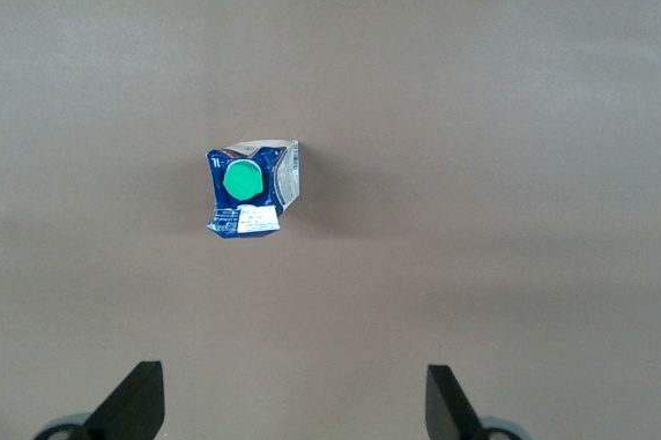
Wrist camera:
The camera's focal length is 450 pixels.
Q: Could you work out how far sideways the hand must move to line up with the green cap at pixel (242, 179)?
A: The lateral move that lines the hand up with the green cap at pixel (242, 179) is 5.9 centimetres to the left.
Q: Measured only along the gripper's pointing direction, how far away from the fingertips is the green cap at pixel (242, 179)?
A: The axial distance from the jaws to the green cap at pixel (242, 179) is 21.9 centimetres.
